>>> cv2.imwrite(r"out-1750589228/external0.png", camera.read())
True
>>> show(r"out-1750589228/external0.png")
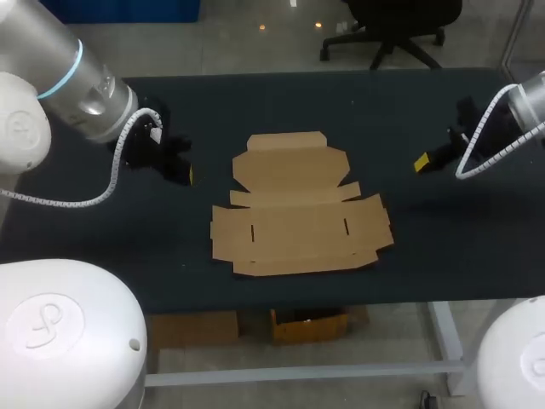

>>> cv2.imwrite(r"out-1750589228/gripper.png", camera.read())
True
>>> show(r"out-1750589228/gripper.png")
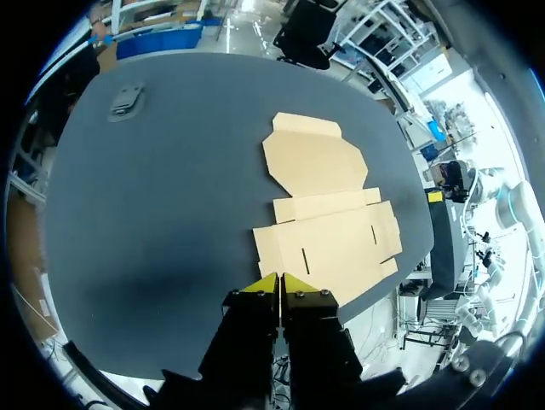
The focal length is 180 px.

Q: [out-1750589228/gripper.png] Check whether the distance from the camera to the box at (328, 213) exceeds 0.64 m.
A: No.
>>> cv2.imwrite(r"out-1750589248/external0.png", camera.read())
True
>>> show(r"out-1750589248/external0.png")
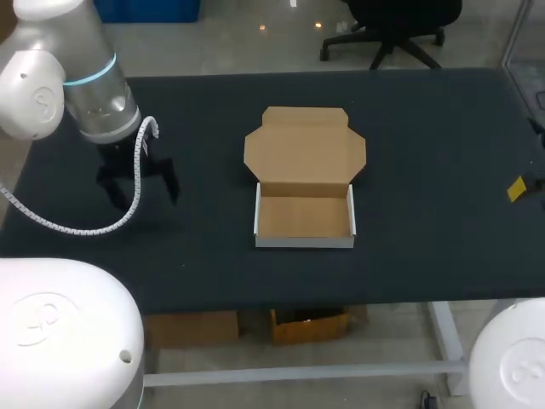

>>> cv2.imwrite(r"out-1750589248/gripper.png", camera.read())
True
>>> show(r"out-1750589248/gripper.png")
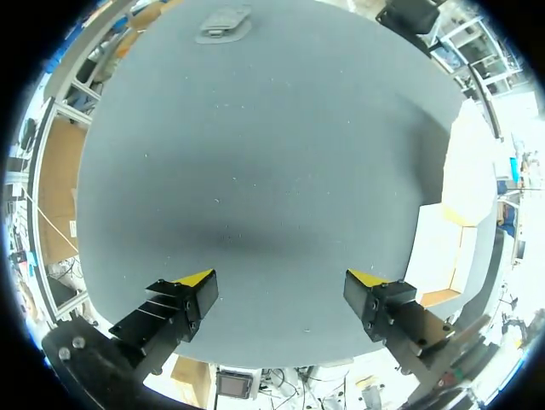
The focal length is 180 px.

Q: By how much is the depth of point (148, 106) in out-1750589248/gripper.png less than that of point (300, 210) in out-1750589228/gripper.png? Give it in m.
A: 0.154 m.
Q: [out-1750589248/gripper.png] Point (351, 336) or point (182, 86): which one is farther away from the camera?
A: Point (351, 336).
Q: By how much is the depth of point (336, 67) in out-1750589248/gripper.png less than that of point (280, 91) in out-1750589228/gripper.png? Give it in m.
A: 0.186 m.
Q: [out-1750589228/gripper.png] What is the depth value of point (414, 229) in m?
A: ~0.479 m.
